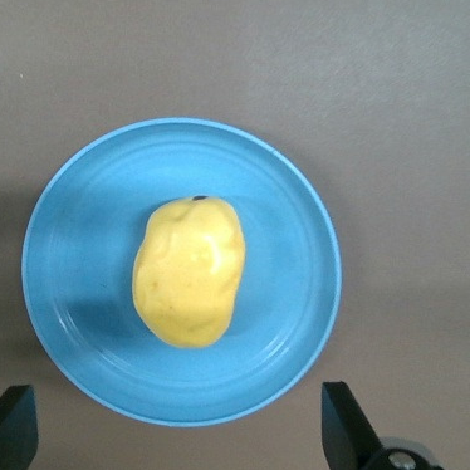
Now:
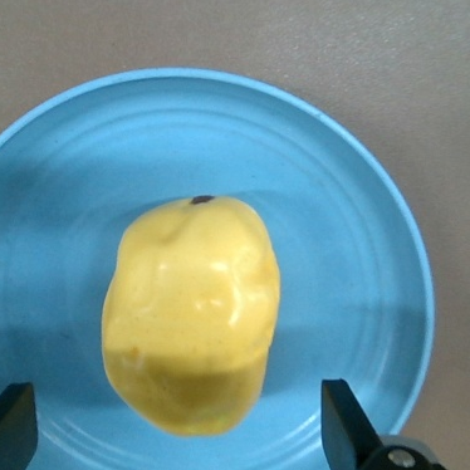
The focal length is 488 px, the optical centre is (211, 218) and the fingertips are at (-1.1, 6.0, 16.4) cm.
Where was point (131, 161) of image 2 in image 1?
[155, 174]
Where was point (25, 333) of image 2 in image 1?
[81, 287]
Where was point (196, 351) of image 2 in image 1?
[191, 285]
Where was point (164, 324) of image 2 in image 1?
[173, 268]
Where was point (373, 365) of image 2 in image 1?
[304, 313]
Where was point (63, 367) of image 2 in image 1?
[103, 309]
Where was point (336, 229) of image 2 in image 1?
[285, 224]
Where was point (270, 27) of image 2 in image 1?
[247, 91]
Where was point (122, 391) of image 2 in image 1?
[144, 313]
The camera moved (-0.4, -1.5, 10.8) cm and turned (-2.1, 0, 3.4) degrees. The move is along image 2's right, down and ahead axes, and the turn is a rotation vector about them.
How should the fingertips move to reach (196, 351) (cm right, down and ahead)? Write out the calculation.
Same point in image 1: (191, 285)
Lens distortion: small
Without the rotation = (191, 285) rotated by (2.1, 0, -3.4) degrees = (195, 268)
Disparity in y = 268 - 351 = -83 px
Pixels from centre = 268 - 218 = 50 px
Depth = (focal length · move down - pixels from centre · move ahead) / disparity = (488 · (-1.5) - 50 · 10.8) / (-83) = (-732 - 540) / (-83) = -1272 / (-83) = 15.3 cm
Right of the camera = (x - centre x) · depth / focal length = (196 - 211) · 15.3 / 488 = -0.5 cm
Down from the camera = (y - centre y) · depth / focal length = (351 - 218) · 15.3 / 488 = 4.2 cm
Offset = (right, down, depth) - fingertips = (-0.5, 4.2, 15.3) - (-1.1, 6.0, 16.4) = (0.6, -1.8, -1.1) cm
Is that point where the fingertips would close? no
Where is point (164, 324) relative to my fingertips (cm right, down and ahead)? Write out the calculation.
Same point in image 1: (173, 268)
Lens distortion: small
Without the rotation = (173, 268) rotated by (2.1, 0, -3.4) degrees = (176, 252)
Disparity in y = 252 - 324 = -72 px
Pixels from centre = 252 - 218 = 34 px
Depth = (focal length · move down - pixels from centre · move ahead) / disparity = (488 · (-1.5) - 34 · 10.8) / (-72) = (-732 - 367.2) / (-72) = -1099.2 / (-72) = 15.3 cm
Right of the camera = (x - centre x) · depth / focal length = (164 - 211) · 15.3 / 488 = -1.5 cm
Down from the camera = (y - centre y) · depth / focal length = (324 - 218) · 15.3 / 488 = 3.3 cm
Offset = (right, down, depth) - fingertips = (-1.5, 3.3, 15.3) - (-1.1, 6.0, 16.4) = (-0.4, -2.7, -1.1) cm
Is that point where the fingertips would close? no
